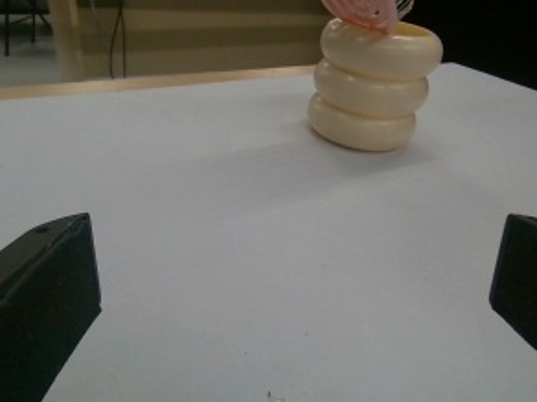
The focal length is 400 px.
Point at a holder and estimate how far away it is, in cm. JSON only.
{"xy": [374, 85], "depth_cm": 32.8}
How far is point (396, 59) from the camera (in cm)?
31.3
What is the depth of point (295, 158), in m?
0.344
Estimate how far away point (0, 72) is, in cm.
238.4
